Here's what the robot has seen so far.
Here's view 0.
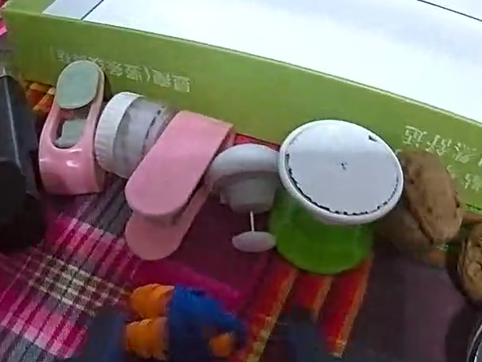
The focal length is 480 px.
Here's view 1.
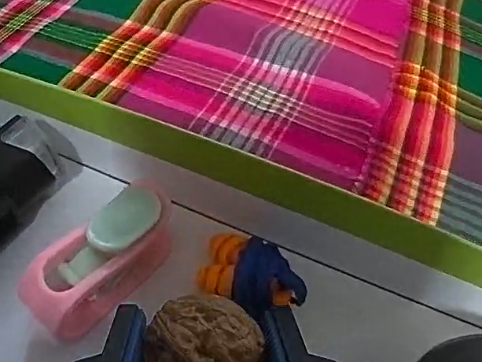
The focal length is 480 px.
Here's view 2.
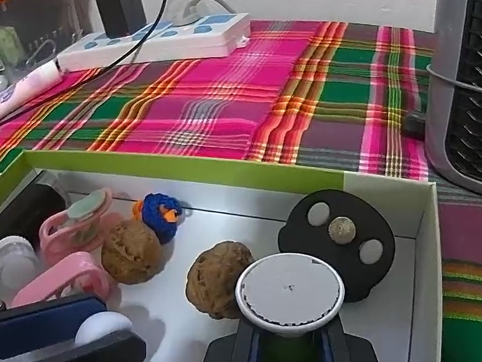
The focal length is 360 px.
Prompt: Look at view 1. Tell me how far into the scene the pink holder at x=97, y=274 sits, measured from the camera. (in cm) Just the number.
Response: 12.5

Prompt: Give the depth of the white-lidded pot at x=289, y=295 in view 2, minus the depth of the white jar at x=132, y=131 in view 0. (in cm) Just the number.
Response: -3.6

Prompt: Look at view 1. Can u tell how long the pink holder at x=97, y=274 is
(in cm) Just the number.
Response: 4.8

